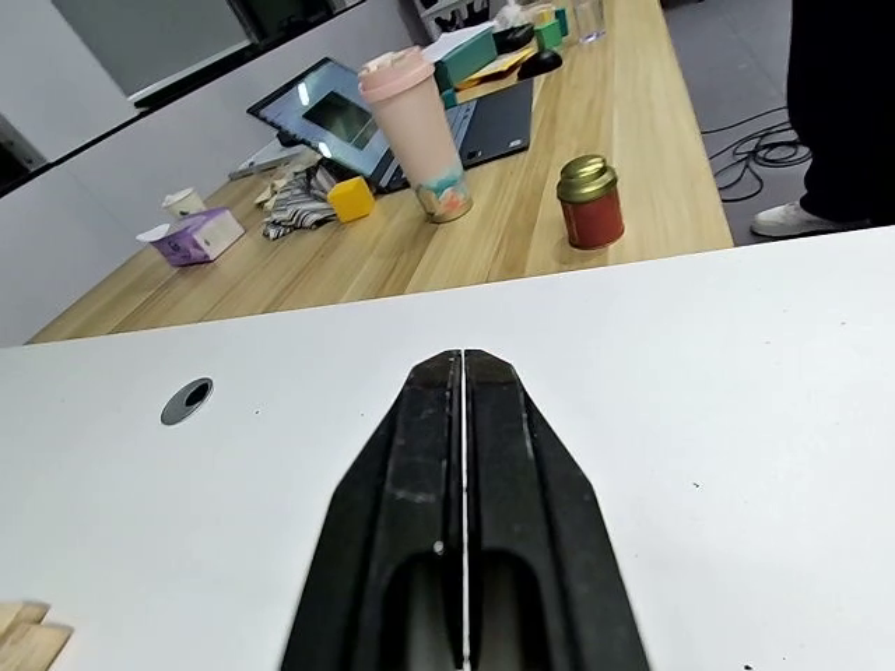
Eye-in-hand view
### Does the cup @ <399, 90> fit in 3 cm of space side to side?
No

